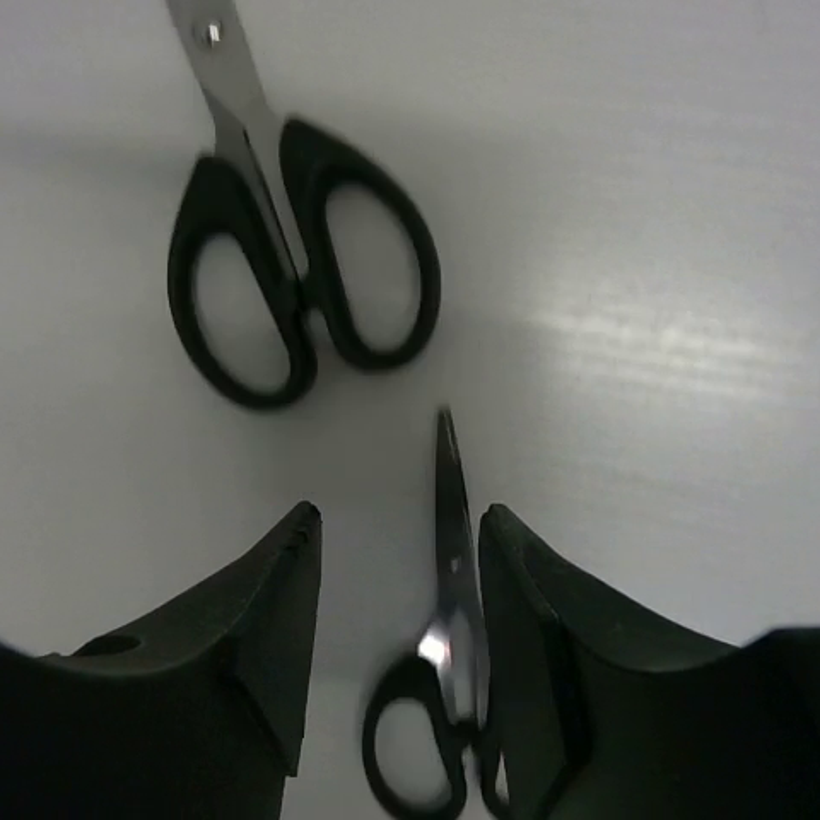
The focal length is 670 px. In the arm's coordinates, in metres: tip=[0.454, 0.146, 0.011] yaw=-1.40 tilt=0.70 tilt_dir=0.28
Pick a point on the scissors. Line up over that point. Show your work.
Scissors: at (260, 192)
Where the gripper would land: (408, 494)
Offset right in the picture ~ -0.033 m
Offset up in the picture ~ 0.073 m
Picture right, in the arm's axes = (cos(yaw), sin(yaw)) = (cos(-1.40), sin(-1.40)) = (0.170, -0.985)
Picture up, in the arm's axes = (-sin(yaw), cos(yaw)) = (0.985, 0.170)
Move = offset right * picture right + offset up * picture up = -0.033 * (0.170, -0.985) + 0.073 * (0.985, 0.170) = (0.066, 0.045) m
New position = tip + move = (0.454, 0.146) + (0.066, 0.045) = (0.520, 0.191) m
Length of the move = sqrt(0.066**2 + 0.045**2) = 0.080 m
Lined up before the move (within 0.02 m)? 0.080 >= 0.02, so no
